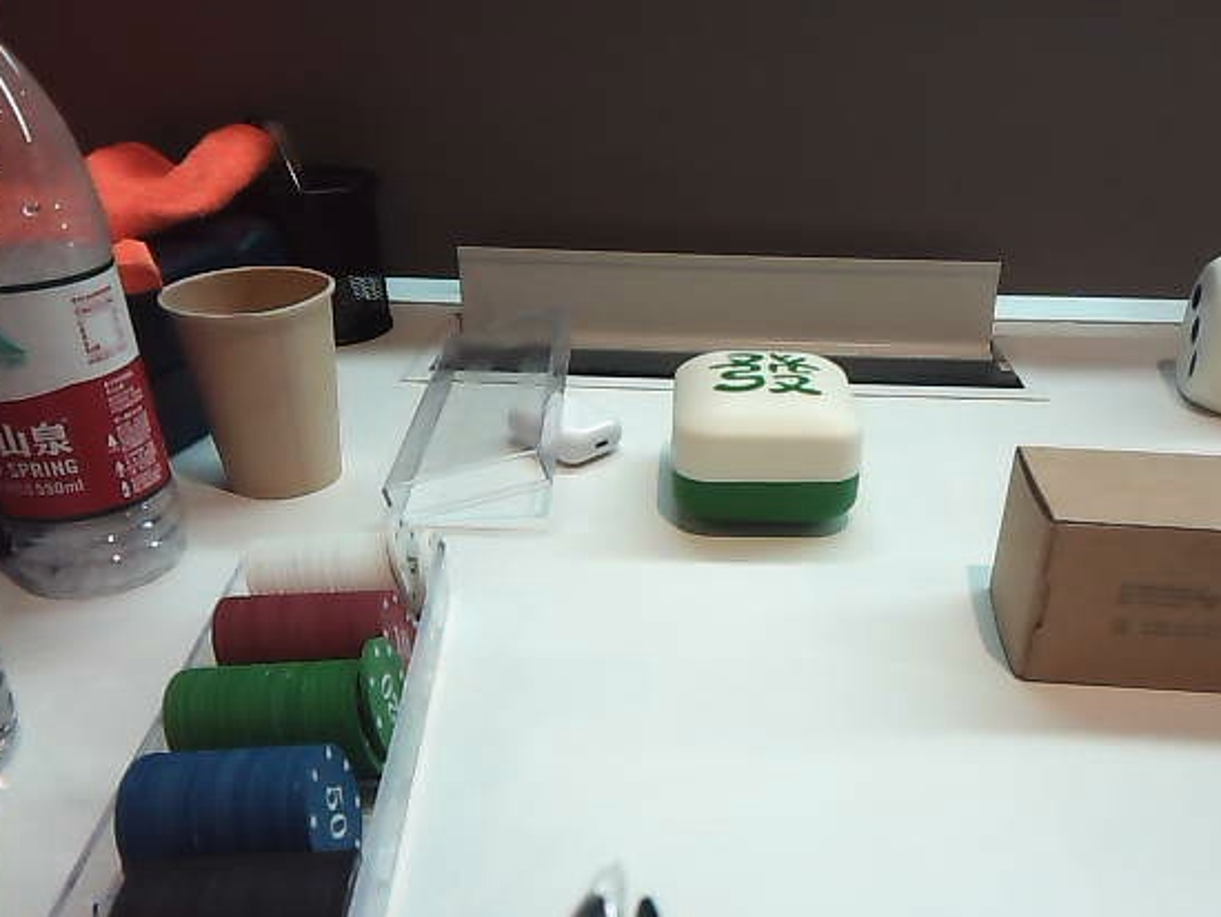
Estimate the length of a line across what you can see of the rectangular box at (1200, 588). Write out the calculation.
Physical size ≈ 9.0 cm
Edge pixels: (1194, 690), (1209, 455)
Apparent size = √((1209 − 1194)² + (690 − 455)²) = 235 px
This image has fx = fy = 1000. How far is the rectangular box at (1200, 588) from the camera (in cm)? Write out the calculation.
Depth = focal length × physical size / apparent size = 1000 × 9.0 / 235 = 38.3 cm
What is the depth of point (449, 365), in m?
0.634
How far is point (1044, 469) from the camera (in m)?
0.379
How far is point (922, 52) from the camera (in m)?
0.659
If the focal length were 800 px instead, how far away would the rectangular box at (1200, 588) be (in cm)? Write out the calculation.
Depth = focal length × physical size / apparent size = 800 × 9.0 / 235 = 30.6 cm
